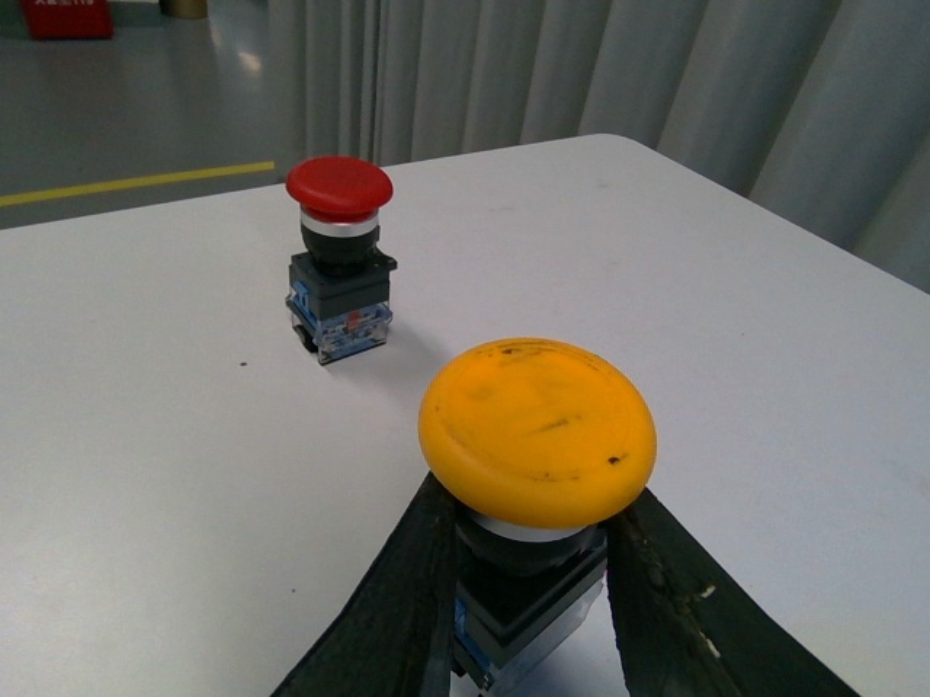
Query: Would carrying the red-capped switch to the upright yellow button move it farther from the camera or closer to the camera?
Result: Closer
Query: To get to the upright yellow button in this view, which way must the red-capped switch slide, left or right?
Result: Right
Query: Is the red-capped switch located up or down from the upright yellow button, as seen in the picture?
Result: Up
Query: Does the upright yellow button measure less than 20 mm in width? (Y/N)
Result: N
